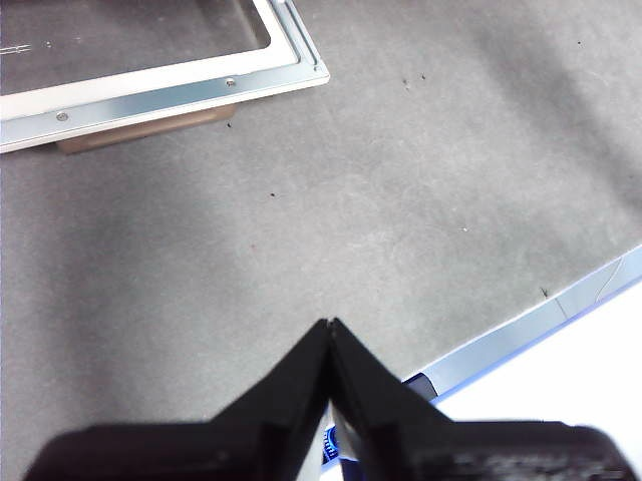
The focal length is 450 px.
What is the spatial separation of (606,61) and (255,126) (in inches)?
18.06

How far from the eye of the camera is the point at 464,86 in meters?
0.48

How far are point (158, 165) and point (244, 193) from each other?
6.9cm

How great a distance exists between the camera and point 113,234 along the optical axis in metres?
0.34

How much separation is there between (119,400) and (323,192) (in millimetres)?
221

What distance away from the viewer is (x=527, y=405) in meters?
0.39

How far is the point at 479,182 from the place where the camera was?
1.481 feet

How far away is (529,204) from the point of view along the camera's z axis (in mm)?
460

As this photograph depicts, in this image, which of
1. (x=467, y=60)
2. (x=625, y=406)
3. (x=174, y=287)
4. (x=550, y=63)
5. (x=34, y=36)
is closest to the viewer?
(x=174, y=287)

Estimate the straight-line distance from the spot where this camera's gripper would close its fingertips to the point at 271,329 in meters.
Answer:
0.23

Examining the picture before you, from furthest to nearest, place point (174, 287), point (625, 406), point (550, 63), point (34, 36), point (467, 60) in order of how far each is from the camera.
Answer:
point (550, 63) > point (467, 60) > point (625, 406) > point (34, 36) > point (174, 287)

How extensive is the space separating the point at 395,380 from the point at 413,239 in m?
0.32

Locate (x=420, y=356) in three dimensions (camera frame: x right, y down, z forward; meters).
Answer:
(0.076, 0.095, 0.375)

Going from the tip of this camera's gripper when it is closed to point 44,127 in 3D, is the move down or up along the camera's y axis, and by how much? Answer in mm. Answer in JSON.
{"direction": "up", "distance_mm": 105}

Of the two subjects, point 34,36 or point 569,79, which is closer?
point 34,36

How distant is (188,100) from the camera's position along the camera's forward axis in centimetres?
33.8

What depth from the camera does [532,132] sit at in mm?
493

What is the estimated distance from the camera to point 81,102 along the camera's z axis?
0.32 m

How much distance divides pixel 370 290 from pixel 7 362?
0.26m

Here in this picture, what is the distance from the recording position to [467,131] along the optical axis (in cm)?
46.7

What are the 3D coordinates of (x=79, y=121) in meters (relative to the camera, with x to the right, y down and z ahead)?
(-0.168, -0.081, 0.310)

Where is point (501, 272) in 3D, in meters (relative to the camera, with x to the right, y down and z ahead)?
(0.160, 0.029, 0.425)

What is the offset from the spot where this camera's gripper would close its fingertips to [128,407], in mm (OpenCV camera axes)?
(-133, 81, 180)

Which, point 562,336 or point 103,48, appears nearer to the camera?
point 103,48

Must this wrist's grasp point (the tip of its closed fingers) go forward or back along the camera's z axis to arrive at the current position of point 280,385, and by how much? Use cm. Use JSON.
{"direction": "back", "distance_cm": 3.2}

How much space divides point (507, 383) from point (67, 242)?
0.36 metres

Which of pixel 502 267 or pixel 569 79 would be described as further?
pixel 569 79
